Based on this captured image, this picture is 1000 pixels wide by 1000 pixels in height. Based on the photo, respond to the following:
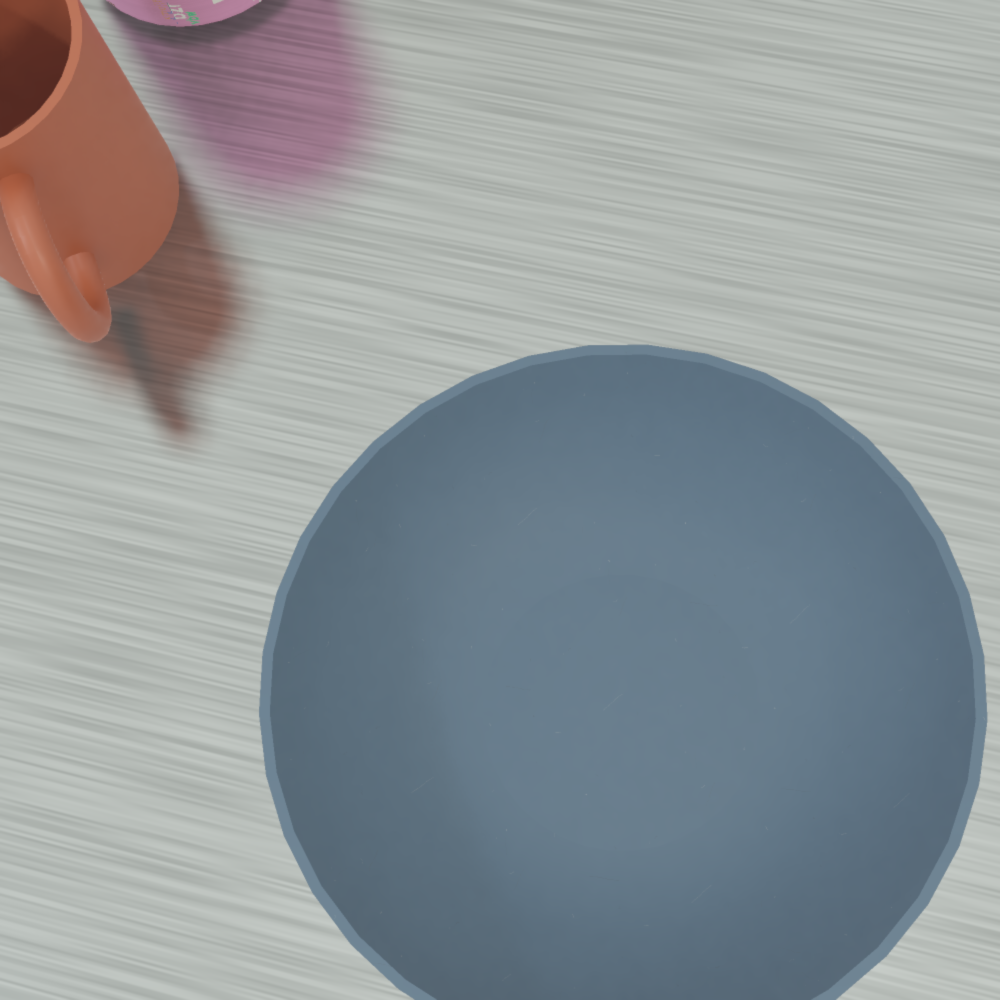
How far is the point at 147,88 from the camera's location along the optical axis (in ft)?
1.88

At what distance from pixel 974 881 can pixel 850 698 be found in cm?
6.1

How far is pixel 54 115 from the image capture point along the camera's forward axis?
466 mm

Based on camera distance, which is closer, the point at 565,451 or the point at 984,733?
the point at 984,733

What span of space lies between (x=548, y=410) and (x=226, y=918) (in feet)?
0.57

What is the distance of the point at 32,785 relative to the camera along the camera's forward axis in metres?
0.51

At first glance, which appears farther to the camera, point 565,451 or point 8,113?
point 8,113

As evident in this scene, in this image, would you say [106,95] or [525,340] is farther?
[525,340]

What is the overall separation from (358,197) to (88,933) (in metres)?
0.24

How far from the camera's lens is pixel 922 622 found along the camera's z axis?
468 millimetres

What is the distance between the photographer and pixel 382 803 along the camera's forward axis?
0.48 m

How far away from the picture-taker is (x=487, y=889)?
0.48 metres

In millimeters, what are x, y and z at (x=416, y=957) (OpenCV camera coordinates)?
(-22, 120, 453)

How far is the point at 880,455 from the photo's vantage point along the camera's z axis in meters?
0.47

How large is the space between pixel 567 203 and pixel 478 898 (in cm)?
21.8

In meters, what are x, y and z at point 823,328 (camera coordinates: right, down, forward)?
(0.099, -0.053, 0.528)

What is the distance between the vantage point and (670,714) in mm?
497
